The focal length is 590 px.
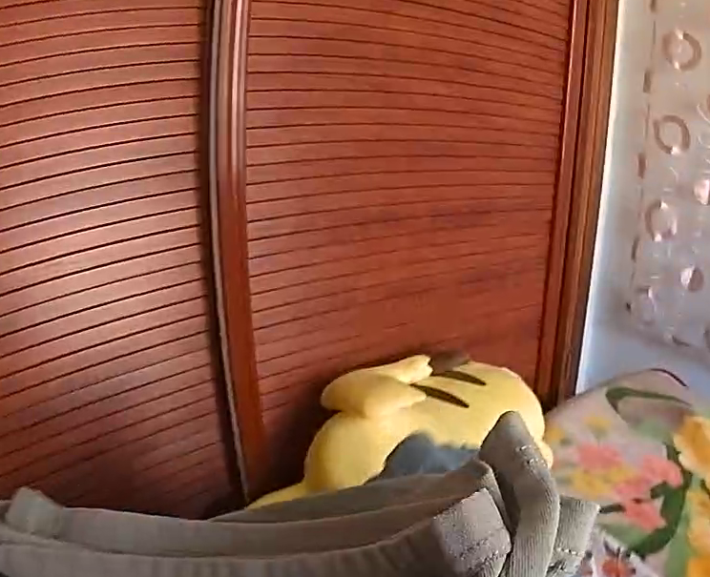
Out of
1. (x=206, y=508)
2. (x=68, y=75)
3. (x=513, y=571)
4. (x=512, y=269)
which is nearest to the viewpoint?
(x=513, y=571)

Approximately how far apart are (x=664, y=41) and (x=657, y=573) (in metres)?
1.845

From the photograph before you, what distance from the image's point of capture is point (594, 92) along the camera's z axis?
1.097 meters

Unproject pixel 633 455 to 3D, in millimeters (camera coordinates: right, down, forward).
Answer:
(487, 282, 920)

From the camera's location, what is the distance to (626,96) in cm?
193.2

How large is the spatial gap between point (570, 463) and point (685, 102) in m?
1.495

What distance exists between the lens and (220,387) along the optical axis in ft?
2.734

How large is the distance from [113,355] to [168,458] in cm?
17.9

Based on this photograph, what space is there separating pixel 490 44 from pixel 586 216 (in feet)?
1.507

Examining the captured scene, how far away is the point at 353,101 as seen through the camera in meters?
0.823

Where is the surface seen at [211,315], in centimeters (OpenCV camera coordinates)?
(-19.9, 2.9, 80.4)

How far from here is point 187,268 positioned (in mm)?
769

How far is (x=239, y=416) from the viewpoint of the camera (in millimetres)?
820

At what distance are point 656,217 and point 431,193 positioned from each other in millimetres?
1336

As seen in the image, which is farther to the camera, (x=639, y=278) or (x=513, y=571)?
(x=639, y=278)

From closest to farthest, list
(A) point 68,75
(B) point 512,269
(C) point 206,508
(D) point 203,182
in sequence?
(A) point 68,75
(D) point 203,182
(C) point 206,508
(B) point 512,269

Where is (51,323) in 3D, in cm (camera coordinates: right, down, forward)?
(-38.3, 1.9, 67.2)

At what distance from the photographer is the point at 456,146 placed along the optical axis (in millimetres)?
947

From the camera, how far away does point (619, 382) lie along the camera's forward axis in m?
1.203

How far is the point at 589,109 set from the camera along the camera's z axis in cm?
110.0

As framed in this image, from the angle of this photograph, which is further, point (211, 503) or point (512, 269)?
point (512, 269)

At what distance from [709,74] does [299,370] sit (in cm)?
169.6
